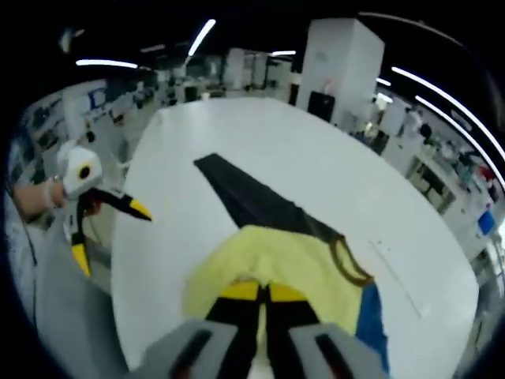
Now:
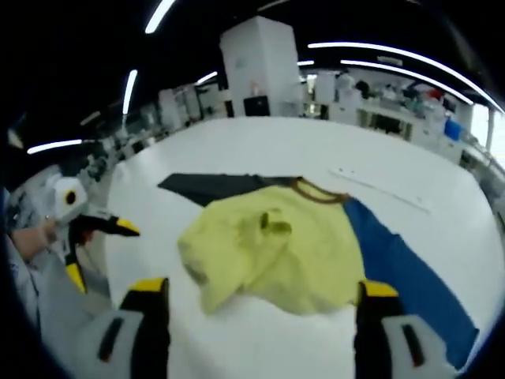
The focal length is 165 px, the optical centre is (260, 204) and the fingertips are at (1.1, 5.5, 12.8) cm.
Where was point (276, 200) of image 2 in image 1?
[308, 256]
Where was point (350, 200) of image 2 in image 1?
[371, 286]
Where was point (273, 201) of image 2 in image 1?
[305, 256]
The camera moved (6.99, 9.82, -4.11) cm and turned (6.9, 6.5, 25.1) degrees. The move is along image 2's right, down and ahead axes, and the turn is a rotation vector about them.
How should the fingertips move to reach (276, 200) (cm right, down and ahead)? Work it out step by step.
In image 1: (308, 256)
Lens distortion: small
With the camera's turn undone = (308, 256) rotated by (-6.9, -6.5, -25.1) degrees = (312, 254)
Parallax in y = 254 − 200 = 54 px
Pixels from centre = 254 − 204 = 50 px
Depth = (focal length × move down − pixels from centre × move ahead) ÷ parallax = (165 × 9.82 − 50 × (-4.11)) ÷ 54 = (1620.3 − (-205.5)) ÷ 54 = 1825.8 ÷ 54 = 33.8 cm
Right of the camera = (x − centre x) × depth ÷ focal length = (276 − 260) × 33.8 ÷ 165 = 3.3 cm
Down from the camera = (y − centre y) × depth ÷ focal length = (200 − 204) × 33.8 ÷ 165 = -0.8 cm
Offset = (right, down, depth) − fingertips = (3.3, -0.8, 33.8) − (1.1, 5.5, 12.8) = (2.2, -6.3, 21.0) cm
Is that point where the fingertips would close? no
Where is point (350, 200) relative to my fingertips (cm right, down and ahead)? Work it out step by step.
In image 1: (371, 286)
Lens distortion: too large to triangulate
Depth ≈ 29.6 cm
Right of the camera ≈ 18.2 cm
Down from the camera ≈ -0.7 cm
Offset = (right, down, depth) − fingertips = (18.2, -0.7, 29.6) − (1.1, 5.5, 12.8) = (17.1, -6.2, 16.8) cm
Is that point where the fingertips would close? no
